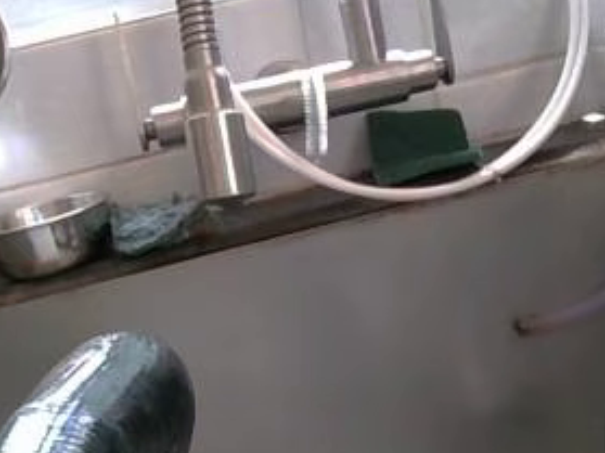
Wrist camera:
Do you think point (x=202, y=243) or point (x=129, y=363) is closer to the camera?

Point (x=129, y=363)

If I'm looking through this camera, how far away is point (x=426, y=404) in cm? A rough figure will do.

56 centimeters

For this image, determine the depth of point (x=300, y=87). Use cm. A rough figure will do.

52 centimeters

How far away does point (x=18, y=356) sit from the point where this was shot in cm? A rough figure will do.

51 centimeters

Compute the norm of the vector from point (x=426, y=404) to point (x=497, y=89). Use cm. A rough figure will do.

21 centimeters

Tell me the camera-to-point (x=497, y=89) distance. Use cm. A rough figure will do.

58 centimeters

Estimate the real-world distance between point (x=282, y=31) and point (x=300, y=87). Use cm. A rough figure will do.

6 centimeters

